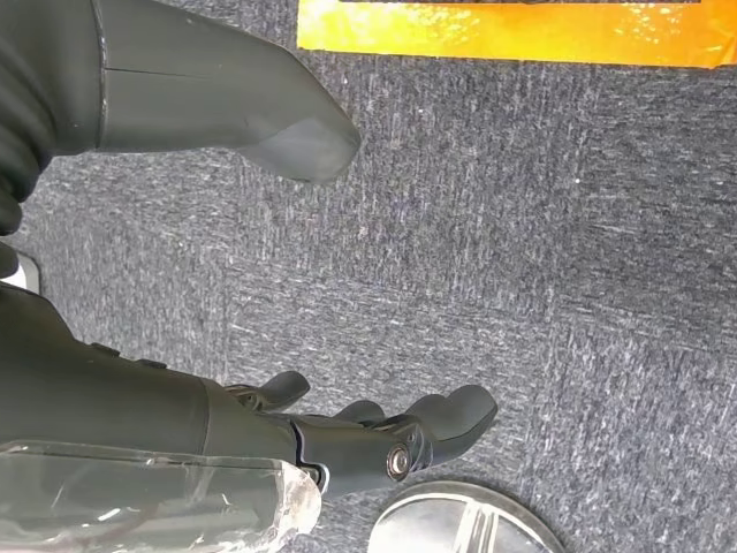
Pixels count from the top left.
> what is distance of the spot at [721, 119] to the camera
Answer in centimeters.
53.0 cm.
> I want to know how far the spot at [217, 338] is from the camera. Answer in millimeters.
874 mm.
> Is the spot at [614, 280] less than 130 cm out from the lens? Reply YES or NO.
YES.
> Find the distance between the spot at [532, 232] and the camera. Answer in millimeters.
639 mm.
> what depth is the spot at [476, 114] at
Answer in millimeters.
633 mm.
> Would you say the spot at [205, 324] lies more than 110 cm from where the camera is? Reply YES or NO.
NO.
